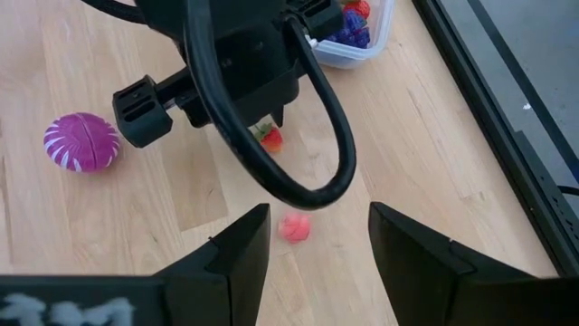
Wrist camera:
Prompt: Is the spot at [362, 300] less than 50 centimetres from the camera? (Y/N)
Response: Y.

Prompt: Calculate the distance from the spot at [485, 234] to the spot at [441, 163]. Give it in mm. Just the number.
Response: 85

